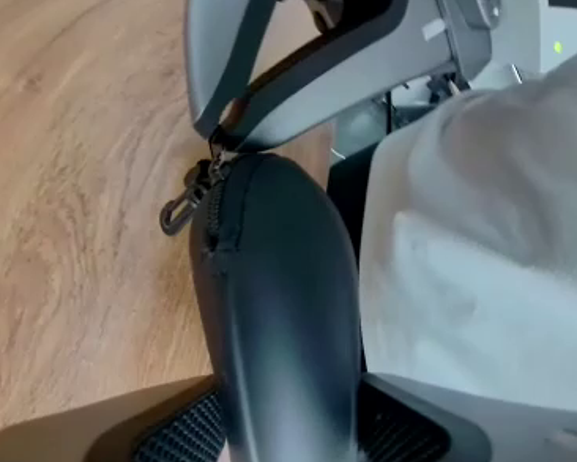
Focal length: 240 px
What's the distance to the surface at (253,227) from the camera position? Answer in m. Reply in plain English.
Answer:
The depth is 0.073 m.
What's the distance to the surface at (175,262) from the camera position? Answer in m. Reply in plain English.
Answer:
The depth is 0.140 m.
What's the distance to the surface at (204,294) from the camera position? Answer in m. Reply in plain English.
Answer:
The depth is 0.074 m.
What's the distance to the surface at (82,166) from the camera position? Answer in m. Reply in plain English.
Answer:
The depth is 0.123 m.
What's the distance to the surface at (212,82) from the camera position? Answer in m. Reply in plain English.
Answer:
The depth is 0.071 m.
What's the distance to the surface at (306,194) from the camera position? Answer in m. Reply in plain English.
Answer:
The depth is 0.083 m.
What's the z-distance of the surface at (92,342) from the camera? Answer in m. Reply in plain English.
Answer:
It's roughly 0.100 m from the lens.
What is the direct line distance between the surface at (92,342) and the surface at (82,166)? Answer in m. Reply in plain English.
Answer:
My estimate is 0.108 m.
